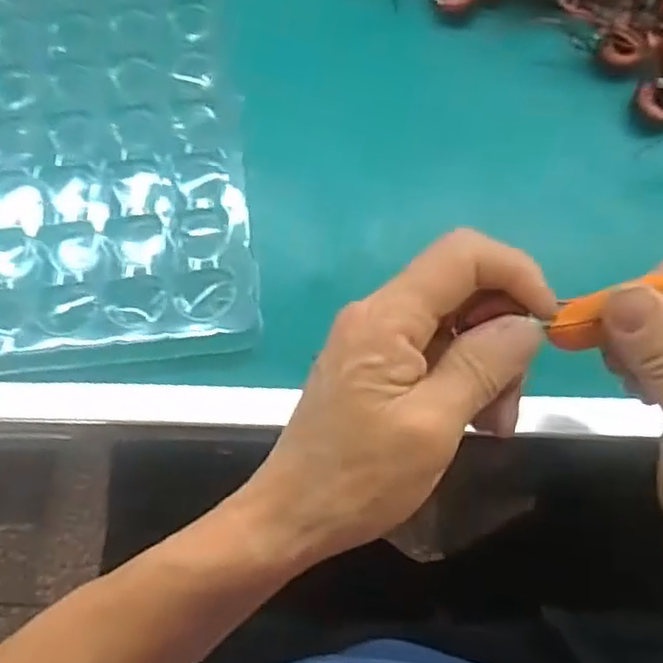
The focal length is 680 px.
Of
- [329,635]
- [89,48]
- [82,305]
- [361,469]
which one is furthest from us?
[329,635]

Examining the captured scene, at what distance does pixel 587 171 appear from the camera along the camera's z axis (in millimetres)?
379

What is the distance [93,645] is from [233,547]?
75 mm

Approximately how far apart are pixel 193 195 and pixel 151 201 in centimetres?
2.3

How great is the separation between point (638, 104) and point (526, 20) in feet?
0.265

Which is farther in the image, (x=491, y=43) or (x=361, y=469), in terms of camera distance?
(x=491, y=43)

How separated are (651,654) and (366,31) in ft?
1.464

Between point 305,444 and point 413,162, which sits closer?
point 305,444

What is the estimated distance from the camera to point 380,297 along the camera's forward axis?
0.229 m

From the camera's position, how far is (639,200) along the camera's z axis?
1.216 feet

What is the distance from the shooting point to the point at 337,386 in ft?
0.731

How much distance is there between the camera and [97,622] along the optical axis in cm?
25.9

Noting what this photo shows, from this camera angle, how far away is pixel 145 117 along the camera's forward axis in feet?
1.225

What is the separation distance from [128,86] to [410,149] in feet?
0.536

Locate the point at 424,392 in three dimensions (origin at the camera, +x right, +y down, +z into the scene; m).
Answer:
(0.030, 0.020, 0.222)

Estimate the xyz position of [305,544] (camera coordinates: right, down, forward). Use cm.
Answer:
(-0.9, 7.2, 23.1)

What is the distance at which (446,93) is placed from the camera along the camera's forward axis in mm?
400

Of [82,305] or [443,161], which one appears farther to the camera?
[443,161]

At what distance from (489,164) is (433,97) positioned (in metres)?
0.051

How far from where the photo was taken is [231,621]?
267 millimetres

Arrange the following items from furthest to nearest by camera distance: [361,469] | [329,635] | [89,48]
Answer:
[329,635] > [89,48] > [361,469]

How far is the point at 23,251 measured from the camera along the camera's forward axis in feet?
1.154

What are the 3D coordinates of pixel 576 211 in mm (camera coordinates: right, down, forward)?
(134, -66, 378)
